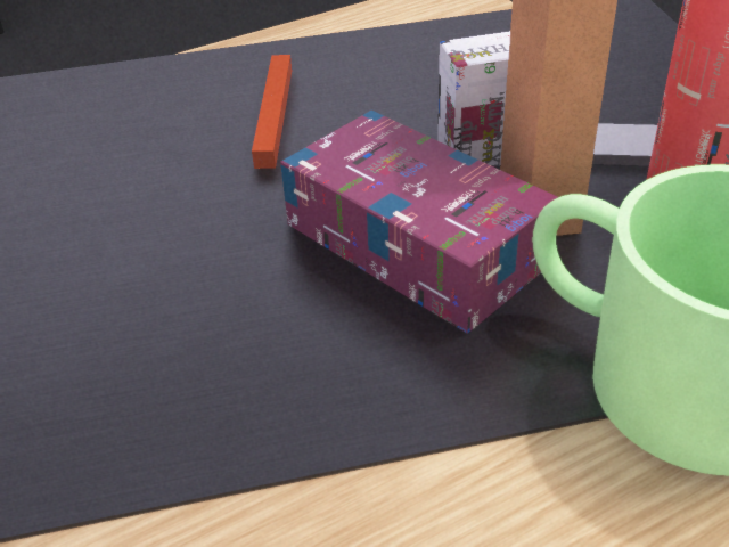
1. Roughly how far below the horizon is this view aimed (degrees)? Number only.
41
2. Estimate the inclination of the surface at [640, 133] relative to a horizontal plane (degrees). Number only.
0
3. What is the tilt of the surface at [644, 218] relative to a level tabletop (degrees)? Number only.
90
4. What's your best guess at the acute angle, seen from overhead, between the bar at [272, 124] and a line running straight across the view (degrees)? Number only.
89
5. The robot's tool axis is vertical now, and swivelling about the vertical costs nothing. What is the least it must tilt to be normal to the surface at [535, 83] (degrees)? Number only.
90
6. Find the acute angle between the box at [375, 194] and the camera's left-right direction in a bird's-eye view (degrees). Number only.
44
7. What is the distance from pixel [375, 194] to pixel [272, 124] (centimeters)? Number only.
13.3
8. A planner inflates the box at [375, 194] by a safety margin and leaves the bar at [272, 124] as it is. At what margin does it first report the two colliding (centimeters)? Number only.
4.6
